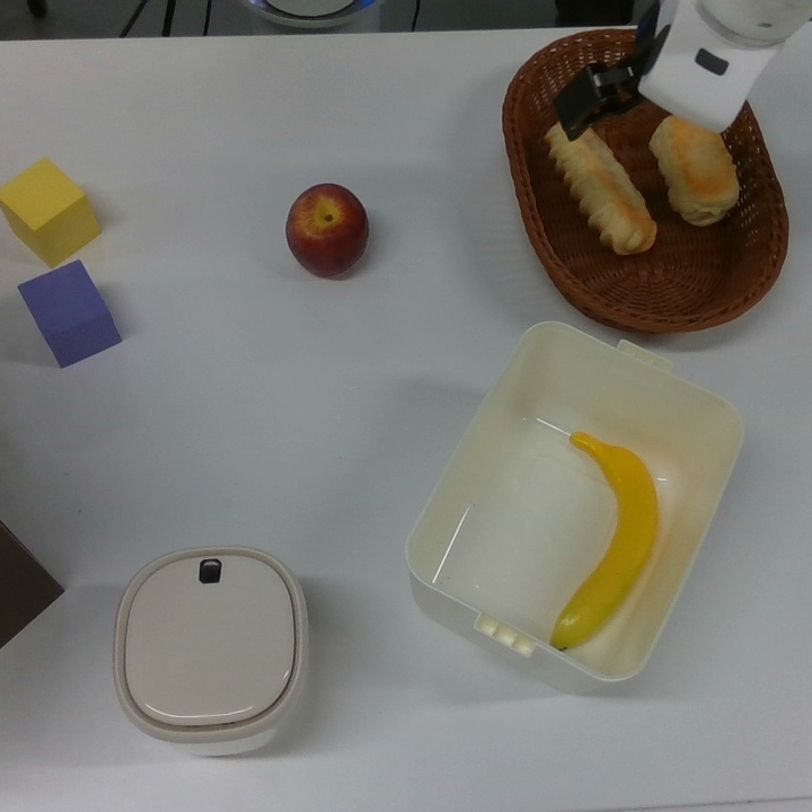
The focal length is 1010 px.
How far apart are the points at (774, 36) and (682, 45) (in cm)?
5.5
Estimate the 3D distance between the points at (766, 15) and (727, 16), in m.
0.022
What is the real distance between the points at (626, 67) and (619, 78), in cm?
1.1
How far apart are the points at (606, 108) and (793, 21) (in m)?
0.178
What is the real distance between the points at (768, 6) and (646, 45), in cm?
12.0
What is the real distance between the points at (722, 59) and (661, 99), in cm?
4.3
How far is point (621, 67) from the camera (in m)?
0.739
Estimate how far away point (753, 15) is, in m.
0.607
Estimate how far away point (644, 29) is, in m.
0.705
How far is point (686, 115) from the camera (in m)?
0.650
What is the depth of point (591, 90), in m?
0.735
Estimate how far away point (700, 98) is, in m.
0.637
